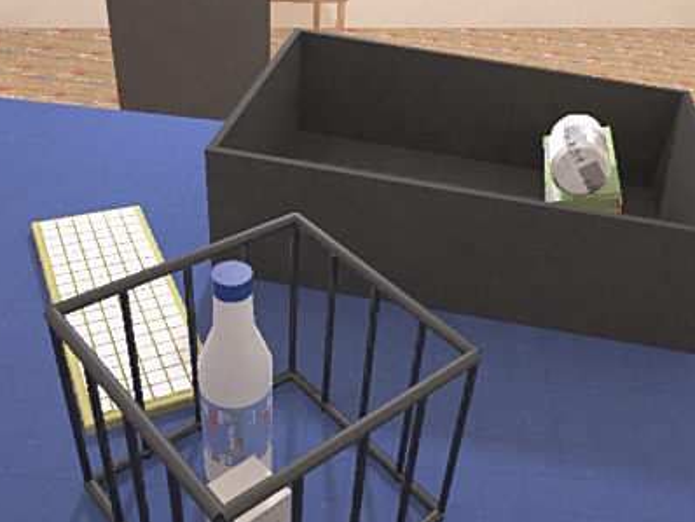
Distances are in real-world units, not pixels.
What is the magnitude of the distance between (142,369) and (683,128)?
0.801 metres

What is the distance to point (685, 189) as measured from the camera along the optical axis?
3.300ft

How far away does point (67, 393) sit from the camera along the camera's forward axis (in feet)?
2.037

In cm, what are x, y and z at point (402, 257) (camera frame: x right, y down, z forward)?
(6.5, -0.4, 88.4)

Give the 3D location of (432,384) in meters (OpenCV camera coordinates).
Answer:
(0.060, 0.087, 0.531)

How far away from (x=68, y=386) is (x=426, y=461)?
0.332m

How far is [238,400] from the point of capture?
62.4cm

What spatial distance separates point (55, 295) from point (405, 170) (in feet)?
1.785

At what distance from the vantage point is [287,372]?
0.806 metres

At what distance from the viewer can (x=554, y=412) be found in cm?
79.6

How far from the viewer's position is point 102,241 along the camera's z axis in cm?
96.2

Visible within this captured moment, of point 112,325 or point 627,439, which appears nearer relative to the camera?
point 627,439

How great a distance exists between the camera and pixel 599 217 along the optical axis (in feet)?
2.629

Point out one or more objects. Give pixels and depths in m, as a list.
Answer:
- block (257, 521): 0.626 m
- jar (578, 156): 0.903 m
- keyboard (156, 308): 0.872 m
- bottle (234, 377): 0.612 m

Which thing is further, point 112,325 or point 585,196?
point 585,196

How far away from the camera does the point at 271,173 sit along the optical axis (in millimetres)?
853

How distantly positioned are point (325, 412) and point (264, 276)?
22.9 centimetres
